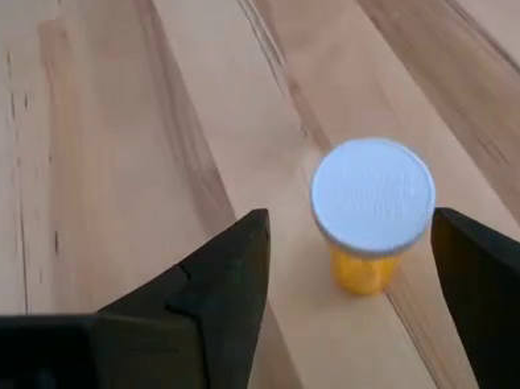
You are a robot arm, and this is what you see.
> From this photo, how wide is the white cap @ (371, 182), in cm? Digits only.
2.6
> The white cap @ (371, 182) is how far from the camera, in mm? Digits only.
92
